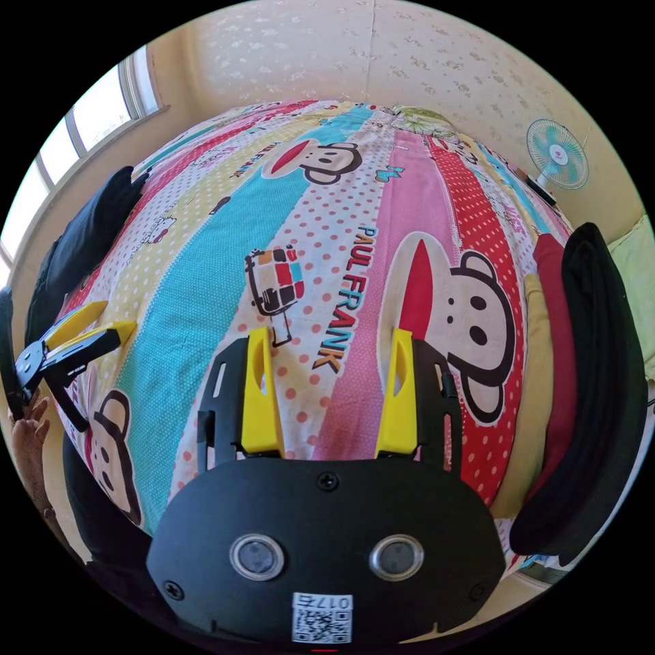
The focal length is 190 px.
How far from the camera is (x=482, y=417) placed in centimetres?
18.0

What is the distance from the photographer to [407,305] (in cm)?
23.2

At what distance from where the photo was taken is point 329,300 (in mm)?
236

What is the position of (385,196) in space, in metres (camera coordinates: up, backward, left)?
(0.273, -0.314, -0.111)

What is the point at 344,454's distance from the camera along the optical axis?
0.569ft

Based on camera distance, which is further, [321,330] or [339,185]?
[339,185]

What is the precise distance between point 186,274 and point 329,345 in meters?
0.246

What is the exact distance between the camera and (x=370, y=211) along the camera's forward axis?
0.296m

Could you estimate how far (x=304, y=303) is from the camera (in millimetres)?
235

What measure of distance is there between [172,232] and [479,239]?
1.976ft

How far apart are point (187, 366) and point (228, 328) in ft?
0.231

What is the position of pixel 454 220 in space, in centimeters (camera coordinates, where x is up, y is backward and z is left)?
(22.6, -29.0, -24.5)

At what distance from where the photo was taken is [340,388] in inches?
7.83

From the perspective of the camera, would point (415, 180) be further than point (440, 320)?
Yes

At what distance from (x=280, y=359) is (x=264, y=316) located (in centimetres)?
5.8

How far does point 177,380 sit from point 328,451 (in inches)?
7.66

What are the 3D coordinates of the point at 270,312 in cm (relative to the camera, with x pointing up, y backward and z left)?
(2.7, -22.8, 7.2)

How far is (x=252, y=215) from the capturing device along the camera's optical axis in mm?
287

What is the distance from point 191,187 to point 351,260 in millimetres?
481

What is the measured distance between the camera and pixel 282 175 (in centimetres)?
33.2

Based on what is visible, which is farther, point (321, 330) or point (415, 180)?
point (415, 180)
